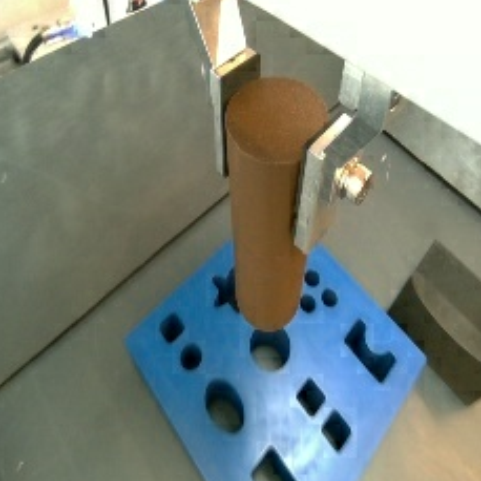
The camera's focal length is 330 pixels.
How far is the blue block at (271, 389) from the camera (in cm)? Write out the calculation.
True size ~ 23.0 cm
Edge pixels: (193, 461), (370, 300)
Size in pixels = sqrt((370 - 193)**2 + (461 - 300)**2) = 239 px
Distance from the camera = focal length * true size / size in pixels = 330 * 23.0 / 239 = 31.8 cm
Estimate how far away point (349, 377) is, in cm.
33.9
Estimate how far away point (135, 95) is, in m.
0.40
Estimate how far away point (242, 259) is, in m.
0.16
